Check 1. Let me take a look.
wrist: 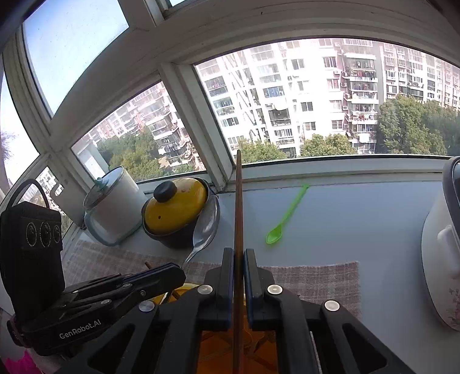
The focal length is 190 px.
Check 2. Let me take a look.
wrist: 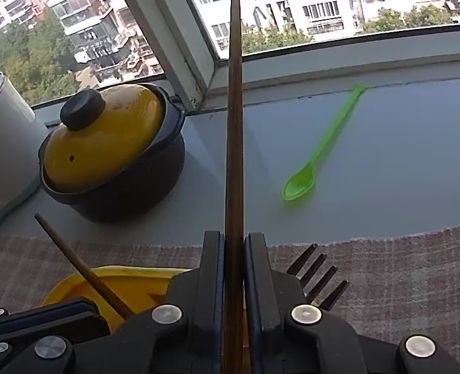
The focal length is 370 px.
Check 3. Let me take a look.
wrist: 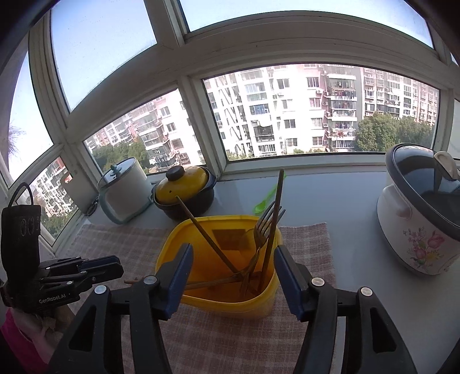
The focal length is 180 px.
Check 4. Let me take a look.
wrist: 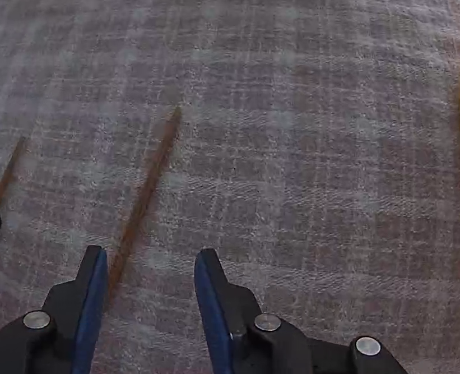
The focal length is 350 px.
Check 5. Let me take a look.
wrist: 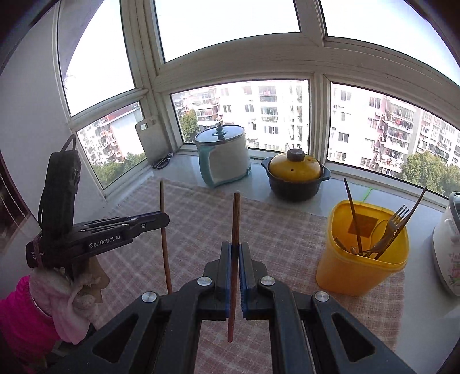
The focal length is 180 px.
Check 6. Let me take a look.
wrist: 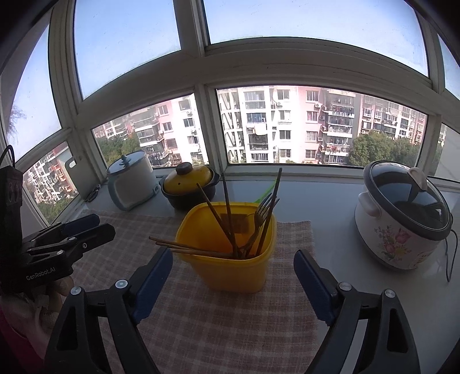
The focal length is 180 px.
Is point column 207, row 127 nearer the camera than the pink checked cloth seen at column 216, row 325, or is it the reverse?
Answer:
the pink checked cloth seen at column 216, row 325
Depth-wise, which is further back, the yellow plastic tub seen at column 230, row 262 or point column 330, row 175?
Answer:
point column 330, row 175
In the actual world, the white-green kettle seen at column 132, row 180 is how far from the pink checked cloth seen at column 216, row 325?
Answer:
491 millimeters
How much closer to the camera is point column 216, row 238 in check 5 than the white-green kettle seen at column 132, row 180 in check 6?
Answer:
105 millimeters
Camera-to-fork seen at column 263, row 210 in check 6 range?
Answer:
268 millimeters
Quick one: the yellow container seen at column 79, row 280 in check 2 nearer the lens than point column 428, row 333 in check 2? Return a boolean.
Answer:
true
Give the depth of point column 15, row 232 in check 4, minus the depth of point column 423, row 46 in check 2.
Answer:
-195 millimeters
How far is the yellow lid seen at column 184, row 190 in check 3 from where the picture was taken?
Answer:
403 millimeters
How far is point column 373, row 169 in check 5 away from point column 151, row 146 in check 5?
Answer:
949 millimeters
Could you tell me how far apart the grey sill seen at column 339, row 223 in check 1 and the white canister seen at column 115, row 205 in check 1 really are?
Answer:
517 millimeters
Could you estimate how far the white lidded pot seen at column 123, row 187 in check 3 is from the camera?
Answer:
467 millimeters
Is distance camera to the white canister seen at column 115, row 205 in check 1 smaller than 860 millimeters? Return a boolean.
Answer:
true
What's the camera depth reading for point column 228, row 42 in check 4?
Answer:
194 millimeters
